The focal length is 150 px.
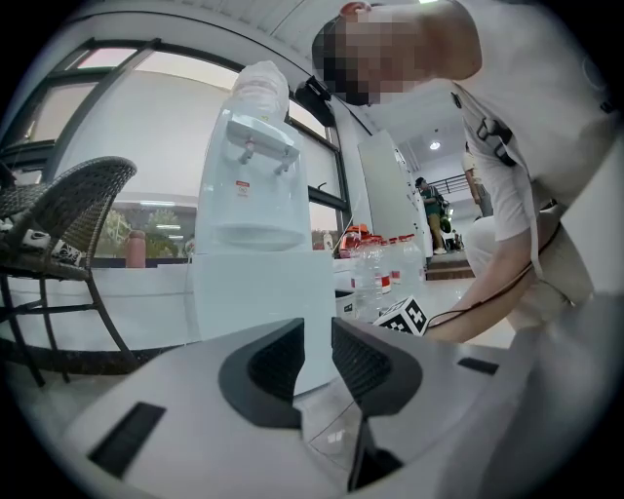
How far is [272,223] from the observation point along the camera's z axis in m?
0.370

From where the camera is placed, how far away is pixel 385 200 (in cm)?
140.7

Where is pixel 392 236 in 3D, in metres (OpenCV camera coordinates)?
(0.777, -0.120, 1.372)

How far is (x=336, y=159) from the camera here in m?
1.779

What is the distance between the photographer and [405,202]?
1277mm

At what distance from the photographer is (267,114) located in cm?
35.4

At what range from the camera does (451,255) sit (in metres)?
1.669

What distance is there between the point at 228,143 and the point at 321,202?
1.266 m

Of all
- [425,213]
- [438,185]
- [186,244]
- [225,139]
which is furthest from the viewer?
[438,185]

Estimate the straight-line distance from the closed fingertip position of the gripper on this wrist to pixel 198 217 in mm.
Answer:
277

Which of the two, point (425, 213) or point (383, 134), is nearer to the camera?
point (383, 134)

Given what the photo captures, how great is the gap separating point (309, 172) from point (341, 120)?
4.318 feet

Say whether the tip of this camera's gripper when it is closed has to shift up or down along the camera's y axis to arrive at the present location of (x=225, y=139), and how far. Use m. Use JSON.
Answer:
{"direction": "up", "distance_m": 0.325}

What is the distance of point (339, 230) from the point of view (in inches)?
68.94

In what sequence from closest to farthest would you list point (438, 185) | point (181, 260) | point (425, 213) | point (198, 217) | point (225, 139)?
point (198, 217), point (225, 139), point (181, 260), point (425, 213), point (438, 185)

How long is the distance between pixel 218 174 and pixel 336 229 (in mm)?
1540

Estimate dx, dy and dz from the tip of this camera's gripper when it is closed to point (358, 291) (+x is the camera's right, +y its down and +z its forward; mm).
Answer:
(268, 224, 782)

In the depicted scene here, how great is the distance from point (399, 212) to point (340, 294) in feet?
3.492

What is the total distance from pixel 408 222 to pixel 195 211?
170.2 centimetres

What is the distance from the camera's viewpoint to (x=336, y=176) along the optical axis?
1771 millimetres

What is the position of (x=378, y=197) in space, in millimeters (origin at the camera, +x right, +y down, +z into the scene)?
(685, -547, 1458)

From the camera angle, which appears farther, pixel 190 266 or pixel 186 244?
pixel 186 244

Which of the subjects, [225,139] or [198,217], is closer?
[198,217]

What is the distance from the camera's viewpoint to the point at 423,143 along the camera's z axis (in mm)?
4468

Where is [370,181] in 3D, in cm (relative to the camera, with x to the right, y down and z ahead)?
(62.1, -75.1, 151.8)

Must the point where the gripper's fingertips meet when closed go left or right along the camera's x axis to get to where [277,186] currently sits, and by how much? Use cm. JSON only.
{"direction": "left", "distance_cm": 11.5}

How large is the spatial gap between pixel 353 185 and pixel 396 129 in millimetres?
2020
